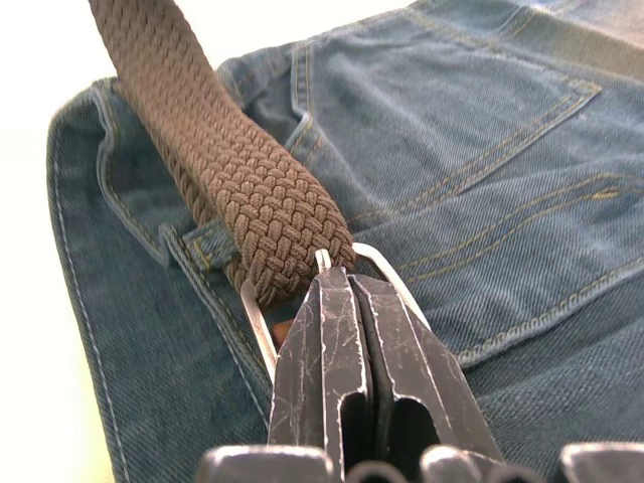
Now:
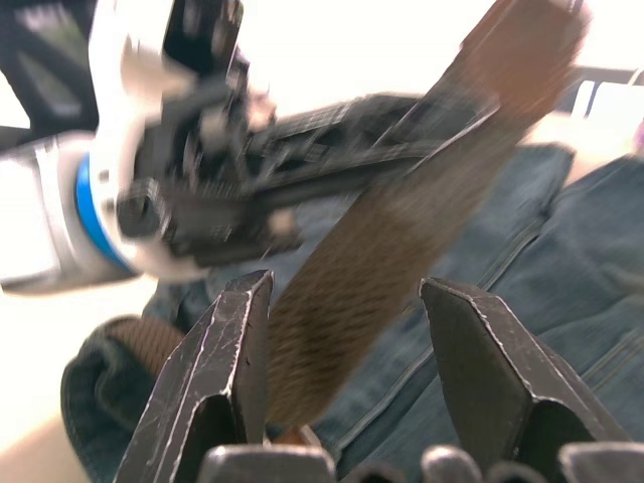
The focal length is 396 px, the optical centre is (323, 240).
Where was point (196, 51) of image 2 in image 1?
out of view
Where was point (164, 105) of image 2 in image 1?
out of view
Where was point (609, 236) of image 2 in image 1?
out of view
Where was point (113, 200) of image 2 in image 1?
out of view
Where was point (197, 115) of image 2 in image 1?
out of view
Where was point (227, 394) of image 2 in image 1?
on the gripper
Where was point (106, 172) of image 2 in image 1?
out of view
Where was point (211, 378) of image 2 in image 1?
on the gripper
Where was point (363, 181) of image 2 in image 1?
moved
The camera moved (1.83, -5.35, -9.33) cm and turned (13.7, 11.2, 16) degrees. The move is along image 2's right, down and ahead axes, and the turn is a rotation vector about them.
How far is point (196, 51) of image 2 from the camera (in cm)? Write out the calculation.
Same point in image 1: out of view, so can't triangulate
Estimated depth ≈ 13.6 cm
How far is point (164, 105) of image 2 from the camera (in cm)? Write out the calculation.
Same point in image 1: out of view, so can't triangulate
Estimated depth ≈ 12.3 cm
